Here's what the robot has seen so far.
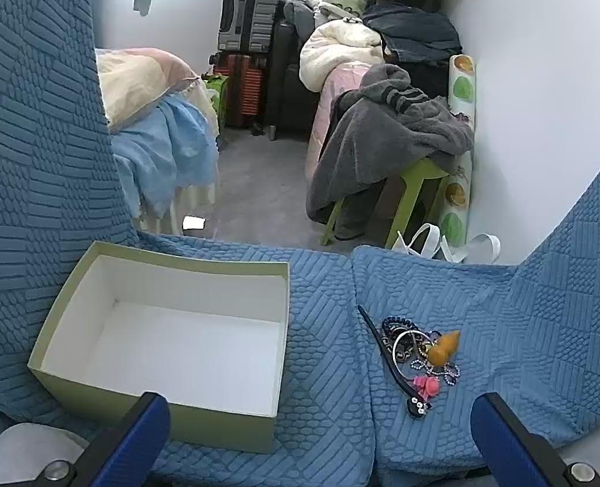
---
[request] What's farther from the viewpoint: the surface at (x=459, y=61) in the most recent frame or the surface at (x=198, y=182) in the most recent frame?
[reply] The surface at (x=459, y=61) in the most recent frame is more distant.
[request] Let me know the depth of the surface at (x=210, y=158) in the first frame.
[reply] 82.9 centimetres, roughly.
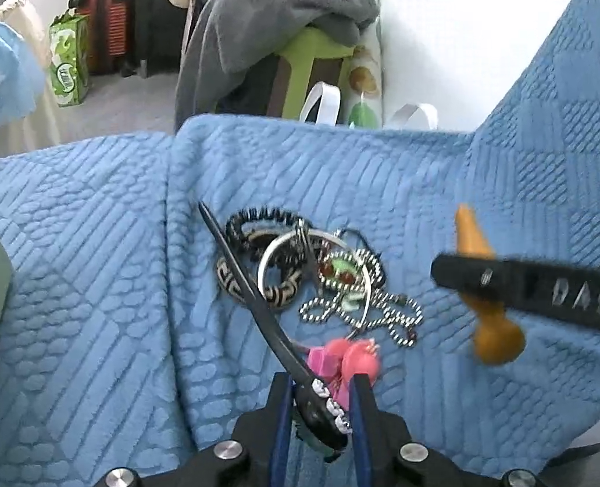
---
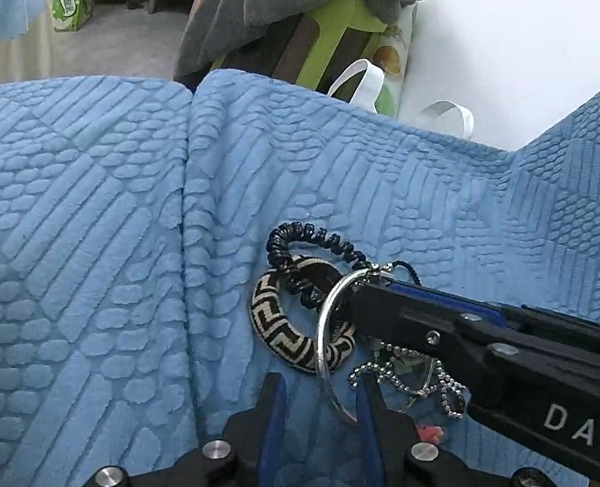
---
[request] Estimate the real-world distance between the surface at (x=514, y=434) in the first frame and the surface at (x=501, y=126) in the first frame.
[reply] 105.8 centimetres or so.
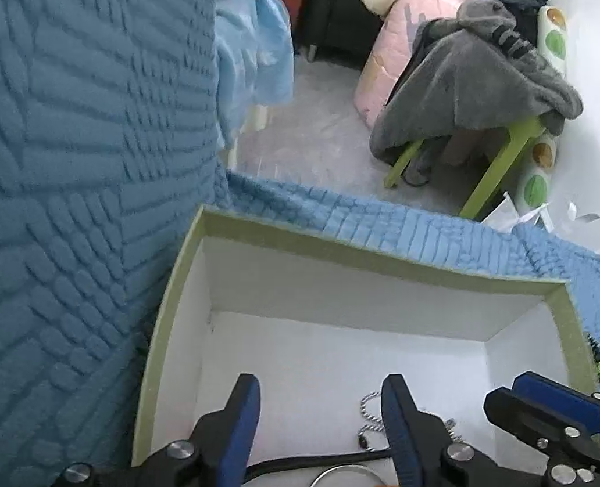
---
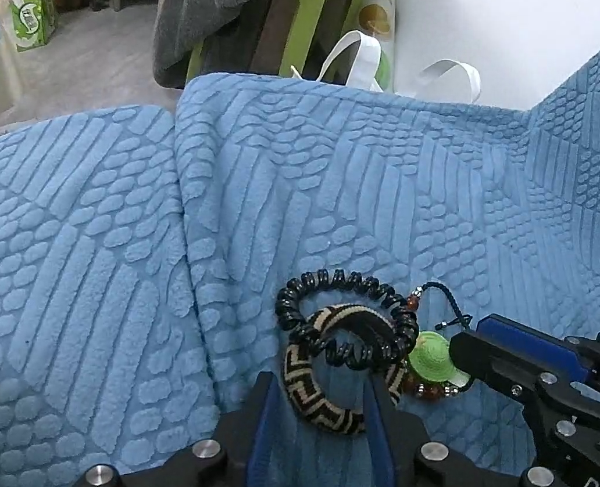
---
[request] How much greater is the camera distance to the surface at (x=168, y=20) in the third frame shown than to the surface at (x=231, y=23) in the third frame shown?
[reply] I'd say 55.7 centimetres.
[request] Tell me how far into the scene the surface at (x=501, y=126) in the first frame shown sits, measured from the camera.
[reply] I'd say 89.6 centimetres.
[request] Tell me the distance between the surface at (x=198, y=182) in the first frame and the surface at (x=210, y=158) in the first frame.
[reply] Somewhere around 6.5 centimetres.
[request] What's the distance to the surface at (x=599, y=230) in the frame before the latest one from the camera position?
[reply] 53.6 centimetres from the camera.
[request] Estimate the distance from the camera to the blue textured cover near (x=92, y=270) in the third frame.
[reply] Approximately 12.6 centimetres.
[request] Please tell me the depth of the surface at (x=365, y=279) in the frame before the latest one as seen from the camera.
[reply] The depth is 20.1 centimetres.
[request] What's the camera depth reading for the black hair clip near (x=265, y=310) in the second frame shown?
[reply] That's 15.1 centimetres.
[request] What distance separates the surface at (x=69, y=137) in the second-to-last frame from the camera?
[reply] The depth is 8.7 centimetres.
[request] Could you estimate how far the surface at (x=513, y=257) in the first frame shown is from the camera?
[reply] Around 79.3 centimetres.
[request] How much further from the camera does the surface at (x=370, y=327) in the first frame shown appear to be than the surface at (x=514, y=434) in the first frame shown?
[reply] About 38.8 centimetres.
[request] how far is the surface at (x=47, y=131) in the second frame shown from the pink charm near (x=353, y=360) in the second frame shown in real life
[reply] ~89.0 centimetres
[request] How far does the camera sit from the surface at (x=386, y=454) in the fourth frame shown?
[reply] I'd say 20.9 centimetres.
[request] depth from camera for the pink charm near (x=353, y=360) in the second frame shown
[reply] The depth is 15.5 centimetres.
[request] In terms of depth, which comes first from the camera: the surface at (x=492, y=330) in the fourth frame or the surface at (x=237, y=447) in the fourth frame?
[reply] It looks like the surface at (x=237, y=447) in the fourth frame is nearer.
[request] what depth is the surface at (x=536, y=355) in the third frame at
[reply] 7.0 centimetres, roughly.
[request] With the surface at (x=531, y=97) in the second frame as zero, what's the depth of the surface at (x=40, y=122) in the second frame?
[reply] The surface at (x=40, y=122) in the second frame is 31.8 centimetres farther back.
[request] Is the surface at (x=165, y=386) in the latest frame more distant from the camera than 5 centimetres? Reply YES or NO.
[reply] YES
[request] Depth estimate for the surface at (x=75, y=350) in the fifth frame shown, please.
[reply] The camera is 11.1 centimetres from the surface at (x=75, y=350) in the fifth frame shown.
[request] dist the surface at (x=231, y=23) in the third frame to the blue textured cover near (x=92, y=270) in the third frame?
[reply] 63.5 centimetres or so.
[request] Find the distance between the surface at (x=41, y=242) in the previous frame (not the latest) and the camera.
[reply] Its depth is about 7.9 centimetres.
